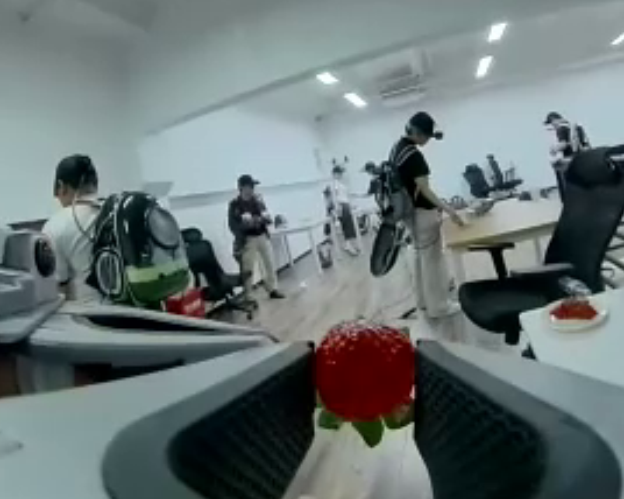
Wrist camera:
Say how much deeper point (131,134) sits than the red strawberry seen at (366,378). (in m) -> 3.18 metres
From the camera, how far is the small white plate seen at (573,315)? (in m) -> 0.65 metres
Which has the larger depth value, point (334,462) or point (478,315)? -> point (334,462)
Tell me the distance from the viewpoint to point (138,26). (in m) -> 2.87 metres
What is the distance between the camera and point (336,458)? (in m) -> 1.56 metres
